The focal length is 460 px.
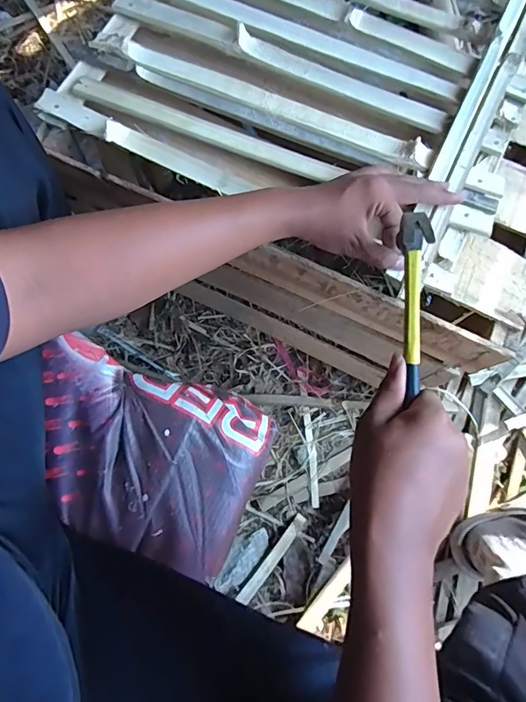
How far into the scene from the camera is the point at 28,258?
324 millimetres

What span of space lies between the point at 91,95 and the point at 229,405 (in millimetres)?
401

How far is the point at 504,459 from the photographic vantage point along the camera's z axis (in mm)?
790

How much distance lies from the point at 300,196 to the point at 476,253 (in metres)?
0.21

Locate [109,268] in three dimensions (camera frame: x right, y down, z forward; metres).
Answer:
(-0.120, -0.066, 0.356)

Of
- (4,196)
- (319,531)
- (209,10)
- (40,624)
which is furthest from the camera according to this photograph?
(319,531)

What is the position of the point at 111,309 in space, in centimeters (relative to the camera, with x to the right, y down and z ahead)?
(-12.3, -3.6, 37.3)

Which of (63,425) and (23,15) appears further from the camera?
(23,15)

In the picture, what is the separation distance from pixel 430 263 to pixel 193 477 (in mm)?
352

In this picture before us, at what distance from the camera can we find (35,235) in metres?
0.33

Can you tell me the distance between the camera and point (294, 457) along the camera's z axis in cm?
80.3

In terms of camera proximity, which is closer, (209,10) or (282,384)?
(209,10)

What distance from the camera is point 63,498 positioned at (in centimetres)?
53.7

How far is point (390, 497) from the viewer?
1.063ft

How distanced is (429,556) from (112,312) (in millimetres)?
289

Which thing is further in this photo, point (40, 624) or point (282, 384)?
point (282, 384)

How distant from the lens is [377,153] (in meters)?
0.48

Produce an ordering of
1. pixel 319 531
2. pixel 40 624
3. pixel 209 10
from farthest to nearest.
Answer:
pixel 319 531, pixel 209 10, pixel 40 624

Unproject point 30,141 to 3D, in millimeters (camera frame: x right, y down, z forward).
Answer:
(-206, -187, 388)

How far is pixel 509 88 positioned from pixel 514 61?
0.03 metres

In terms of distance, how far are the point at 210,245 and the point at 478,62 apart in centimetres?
39.1

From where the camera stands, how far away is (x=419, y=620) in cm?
30.5

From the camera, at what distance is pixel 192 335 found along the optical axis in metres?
0.80
